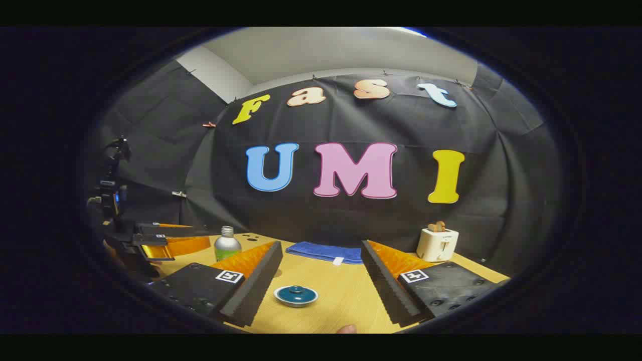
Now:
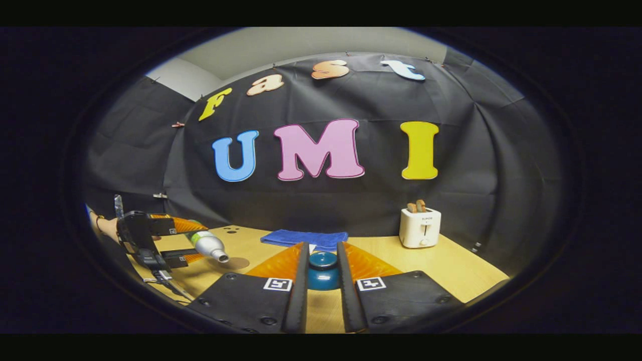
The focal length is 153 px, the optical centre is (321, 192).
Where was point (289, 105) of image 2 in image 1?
[331, 122]
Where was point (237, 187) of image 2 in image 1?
[267, 196]
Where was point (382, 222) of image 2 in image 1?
[402, 241]
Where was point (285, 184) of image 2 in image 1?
[319, 199]
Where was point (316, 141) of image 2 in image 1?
[356, 162]
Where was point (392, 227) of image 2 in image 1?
[410, 245]
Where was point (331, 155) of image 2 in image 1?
[368, 176]
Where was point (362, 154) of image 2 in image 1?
[396, 178]
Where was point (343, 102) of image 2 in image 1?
[383, 125]
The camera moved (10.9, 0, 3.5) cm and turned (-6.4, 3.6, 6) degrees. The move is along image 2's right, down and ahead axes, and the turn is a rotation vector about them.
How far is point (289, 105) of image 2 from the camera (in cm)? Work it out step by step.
In image 1: (331, 122)
Lens distortion: too large to triangulate
Estimated depth ≈ 56.0 cm
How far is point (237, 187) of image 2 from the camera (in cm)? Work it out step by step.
In image 1: (267, 196)
Lens distortion: too large to triangulate
Estimated depth ≈ 72.6 cm
